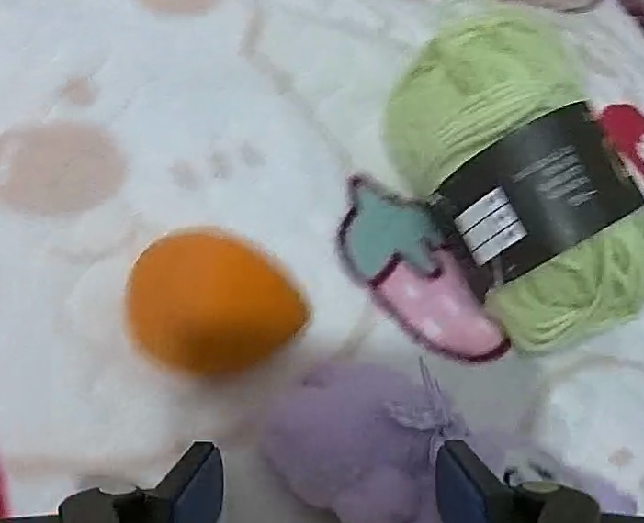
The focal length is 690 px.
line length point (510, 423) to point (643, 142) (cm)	24
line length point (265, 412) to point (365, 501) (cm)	5
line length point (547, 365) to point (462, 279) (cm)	5
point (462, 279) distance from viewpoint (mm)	246
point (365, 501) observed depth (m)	0.15
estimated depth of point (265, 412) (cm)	19
